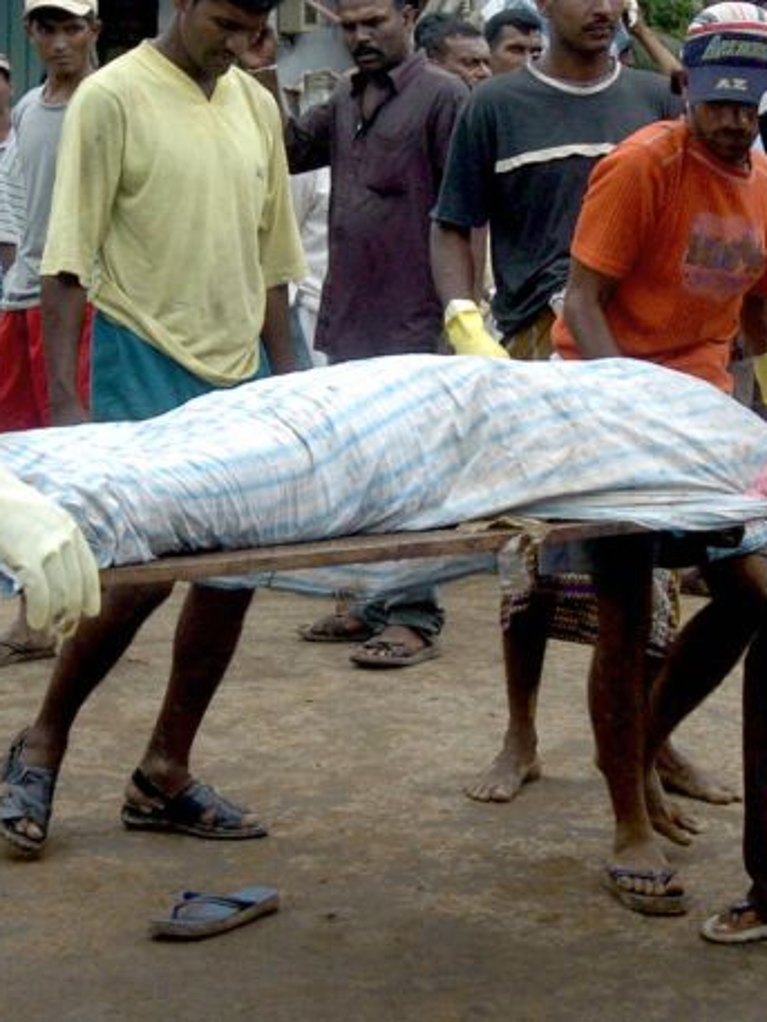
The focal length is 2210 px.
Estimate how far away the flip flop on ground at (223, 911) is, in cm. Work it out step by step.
Opposite edges: (157, 918), (278, 911)
True size ~ 22.4 cm
Size in the image = sqrt((278 - 157)**2 + (918 - 911)**2) = 121 px
Depth = focal length * true size / size in the image = 2210 * 22.4 / 121 = 409.1 cm
